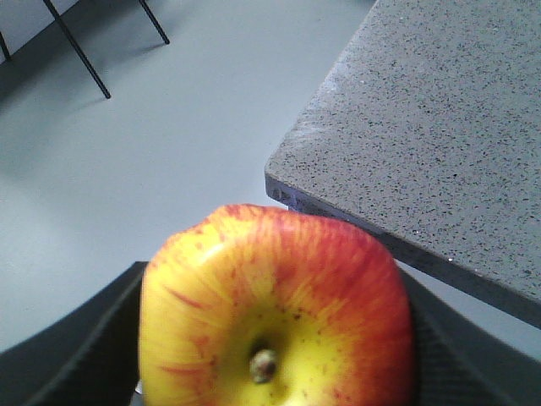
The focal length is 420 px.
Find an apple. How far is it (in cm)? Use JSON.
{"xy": [273, 304], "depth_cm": 9.1}
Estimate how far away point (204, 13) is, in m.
1.82
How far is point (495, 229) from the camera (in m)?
0.33
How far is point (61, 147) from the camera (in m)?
1.46
